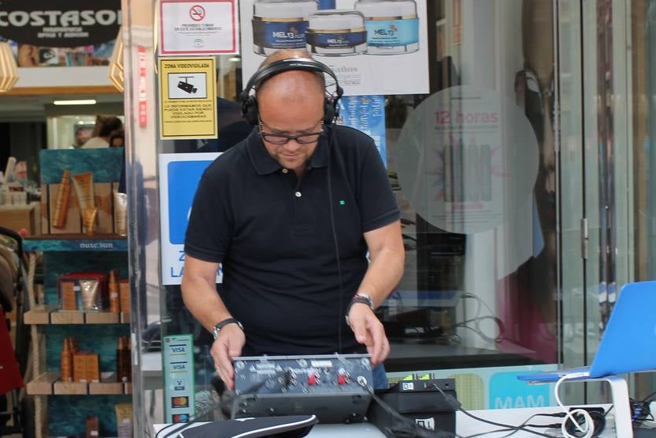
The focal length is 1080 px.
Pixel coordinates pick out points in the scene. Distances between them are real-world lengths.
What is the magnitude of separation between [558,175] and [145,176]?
4.13 feet

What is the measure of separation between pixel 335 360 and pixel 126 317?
206cm

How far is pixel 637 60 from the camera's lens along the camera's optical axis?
3317 millimetres

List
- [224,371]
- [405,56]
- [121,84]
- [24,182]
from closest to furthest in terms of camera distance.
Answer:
1. [224,371]
2. [405,56]
3. [121,84]
4. [24,182]

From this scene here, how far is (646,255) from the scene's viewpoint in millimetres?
3298

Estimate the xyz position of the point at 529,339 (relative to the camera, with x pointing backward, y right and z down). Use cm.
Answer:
(-337, 62, 37)

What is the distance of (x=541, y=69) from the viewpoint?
3.36 metres

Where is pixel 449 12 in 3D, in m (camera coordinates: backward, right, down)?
(-3.27, 0.36, -0.61)

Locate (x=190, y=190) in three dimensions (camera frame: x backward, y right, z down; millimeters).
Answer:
(-3103, -395, -81)

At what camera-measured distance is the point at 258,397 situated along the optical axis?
2.09 metres

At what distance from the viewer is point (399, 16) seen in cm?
322

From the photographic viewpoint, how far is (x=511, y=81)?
3.35m

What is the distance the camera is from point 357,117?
3.21 meters

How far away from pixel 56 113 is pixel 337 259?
13239 mm

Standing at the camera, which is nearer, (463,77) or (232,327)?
(232,327)

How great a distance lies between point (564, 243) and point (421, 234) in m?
0.45

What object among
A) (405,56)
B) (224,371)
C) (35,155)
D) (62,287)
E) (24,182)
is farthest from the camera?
(35,155)

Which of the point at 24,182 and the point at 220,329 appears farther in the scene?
the point at 24,182

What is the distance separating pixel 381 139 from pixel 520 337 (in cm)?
75

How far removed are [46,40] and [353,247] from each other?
11030 millimetres

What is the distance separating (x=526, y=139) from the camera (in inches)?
133

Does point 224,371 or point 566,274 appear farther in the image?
point 566,274

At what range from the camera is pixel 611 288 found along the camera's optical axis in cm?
335
